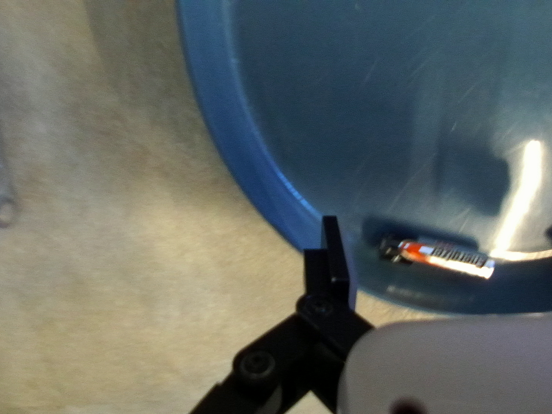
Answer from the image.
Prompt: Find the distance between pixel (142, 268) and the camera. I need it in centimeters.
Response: about 19.8 cm

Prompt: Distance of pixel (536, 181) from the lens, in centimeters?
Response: about 16.9 cm

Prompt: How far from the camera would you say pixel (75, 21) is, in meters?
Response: about 0.156 m

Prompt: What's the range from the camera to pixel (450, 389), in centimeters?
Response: about 6.6 cm

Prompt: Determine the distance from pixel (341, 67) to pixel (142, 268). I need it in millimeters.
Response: about 130 mm

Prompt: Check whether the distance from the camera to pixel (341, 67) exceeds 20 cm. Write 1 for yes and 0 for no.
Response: 0

